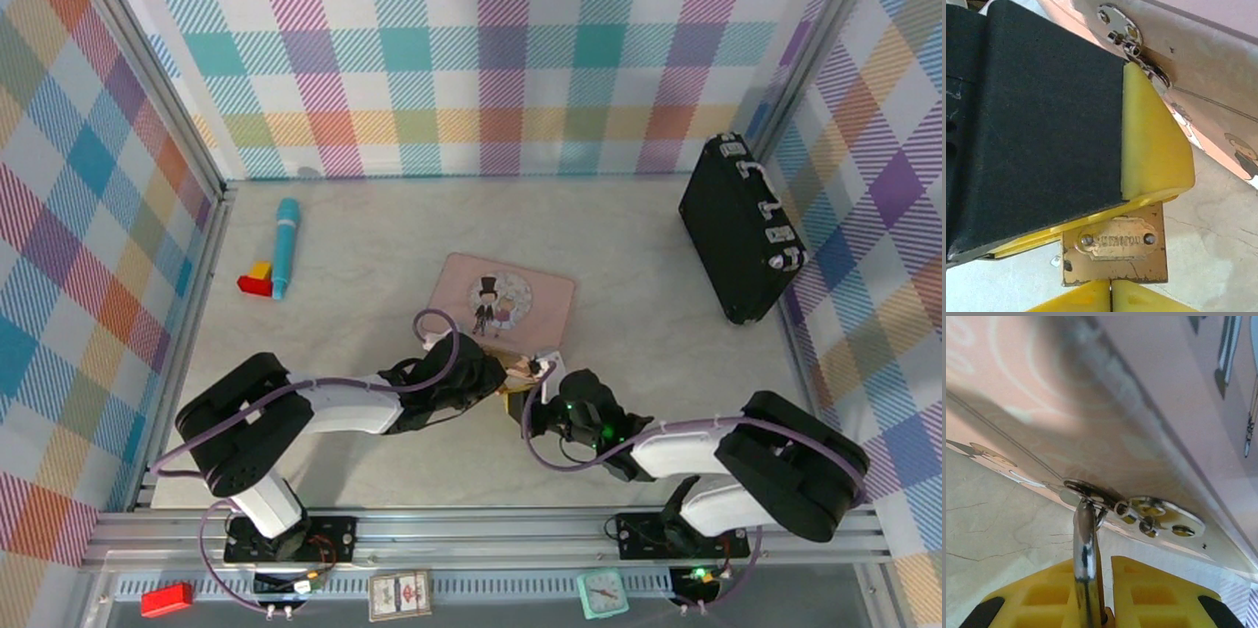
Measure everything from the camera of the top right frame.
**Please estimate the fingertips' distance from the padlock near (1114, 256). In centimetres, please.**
1.2 cm

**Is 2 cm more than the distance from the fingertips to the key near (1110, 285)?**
yes

